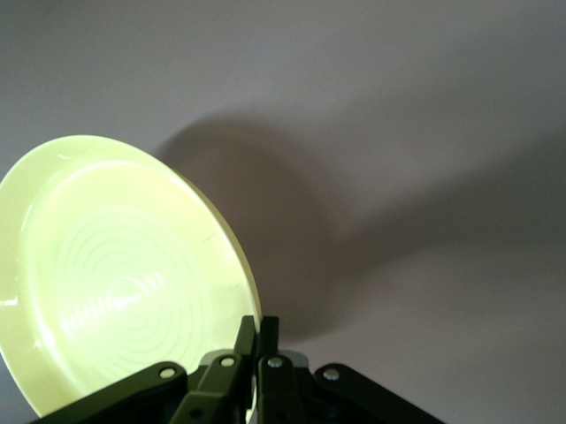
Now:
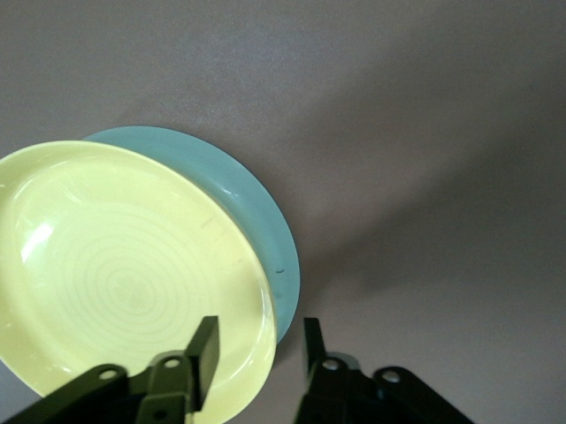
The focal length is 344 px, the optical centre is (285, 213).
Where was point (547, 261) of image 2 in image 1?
out of view
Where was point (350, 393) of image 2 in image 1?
on the gripper
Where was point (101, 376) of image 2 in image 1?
on the gripper
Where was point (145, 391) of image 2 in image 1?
on the gripper
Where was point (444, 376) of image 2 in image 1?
out of view
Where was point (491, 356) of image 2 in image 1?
out of view
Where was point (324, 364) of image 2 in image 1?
on the gripper
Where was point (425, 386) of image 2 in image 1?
on the gripper
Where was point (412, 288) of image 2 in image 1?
out of view
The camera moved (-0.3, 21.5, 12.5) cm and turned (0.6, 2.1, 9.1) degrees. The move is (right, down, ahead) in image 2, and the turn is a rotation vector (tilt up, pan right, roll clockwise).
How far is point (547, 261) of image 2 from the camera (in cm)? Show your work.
In image 1: out of view, so can't triangulate
Depth ≈ 18.3 cm
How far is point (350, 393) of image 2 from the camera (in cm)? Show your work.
In image 1: it moves with the camera, so can't triangulate
Depth ≈ 10.7 cm
